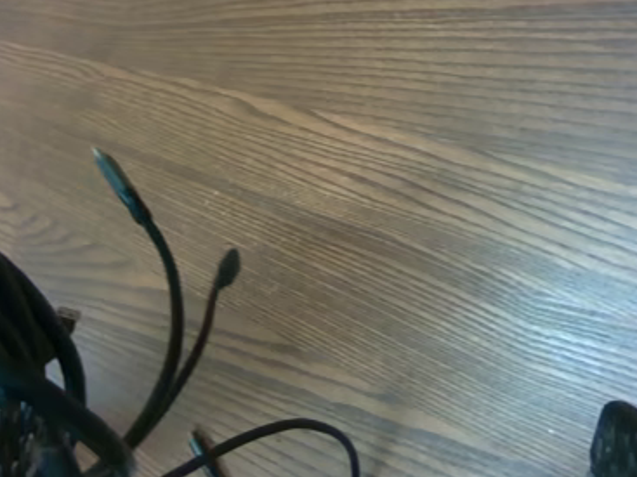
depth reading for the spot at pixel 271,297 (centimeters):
40
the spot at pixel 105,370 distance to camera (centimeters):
46
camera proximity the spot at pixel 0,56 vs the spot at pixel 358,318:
spot at pixel 358,318
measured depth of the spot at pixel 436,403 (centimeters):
33
